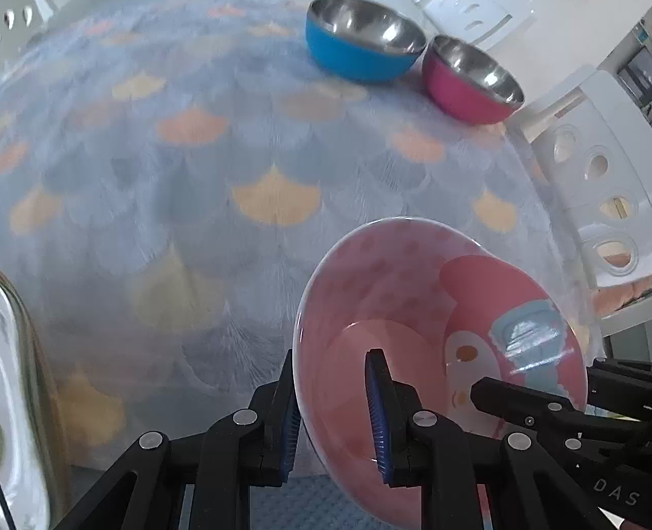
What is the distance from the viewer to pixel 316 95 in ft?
0.840

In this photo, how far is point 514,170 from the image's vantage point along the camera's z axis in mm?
290

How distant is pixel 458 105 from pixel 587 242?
0.260 metres

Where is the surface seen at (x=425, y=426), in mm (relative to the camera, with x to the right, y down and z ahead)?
(26, 42, 71)

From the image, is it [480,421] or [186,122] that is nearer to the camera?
[480,421]

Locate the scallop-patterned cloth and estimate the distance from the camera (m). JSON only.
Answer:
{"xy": [236, 183], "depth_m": 0.199}

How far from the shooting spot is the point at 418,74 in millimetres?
321

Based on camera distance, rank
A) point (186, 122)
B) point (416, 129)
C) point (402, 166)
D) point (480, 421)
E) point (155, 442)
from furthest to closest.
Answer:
point (416, 129)
point (402, 166)
point (186, 122)
point (480, 421)
point (155, 442)

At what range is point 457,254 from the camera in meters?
0.153

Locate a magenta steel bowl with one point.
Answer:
(472, 81)

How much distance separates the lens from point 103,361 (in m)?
0.136

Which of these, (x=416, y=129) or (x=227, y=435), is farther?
(x=416, y=129)

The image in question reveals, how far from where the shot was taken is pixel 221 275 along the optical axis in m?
0.173

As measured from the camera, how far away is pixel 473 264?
0.506 ft

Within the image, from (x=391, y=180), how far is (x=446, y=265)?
0.102 m

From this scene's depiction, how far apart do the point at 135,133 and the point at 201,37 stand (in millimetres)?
170

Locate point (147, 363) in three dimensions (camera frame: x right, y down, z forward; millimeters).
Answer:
(-96, 52, 144)

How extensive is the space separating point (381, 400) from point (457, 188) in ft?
0.711

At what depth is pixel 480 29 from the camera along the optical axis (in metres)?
0.456

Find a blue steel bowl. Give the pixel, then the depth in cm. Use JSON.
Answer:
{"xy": [363, 48], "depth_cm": 22.4}
